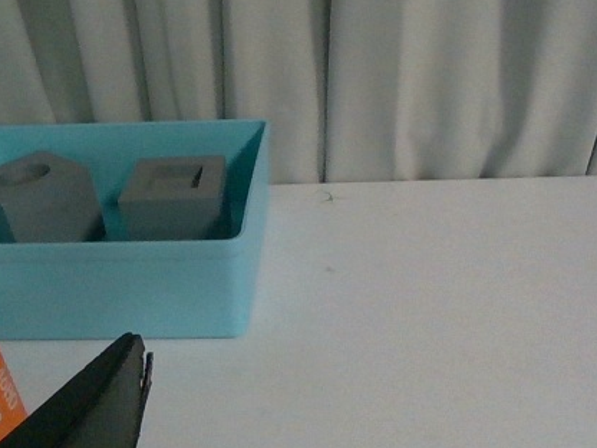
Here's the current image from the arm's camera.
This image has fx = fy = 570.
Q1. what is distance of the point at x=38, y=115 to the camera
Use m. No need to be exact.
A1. 0.65 meters.

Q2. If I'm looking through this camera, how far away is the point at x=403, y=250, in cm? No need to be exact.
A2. 58 centimeters or so.

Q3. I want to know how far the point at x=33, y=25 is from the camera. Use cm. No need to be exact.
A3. Roughly 61 centimeters from the viewpoint.

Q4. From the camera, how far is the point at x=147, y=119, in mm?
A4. Around 661 millimeters.

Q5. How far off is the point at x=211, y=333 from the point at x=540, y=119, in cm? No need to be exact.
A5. The distance is about 45 centimeters.

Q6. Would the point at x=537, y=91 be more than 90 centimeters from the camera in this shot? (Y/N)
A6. N

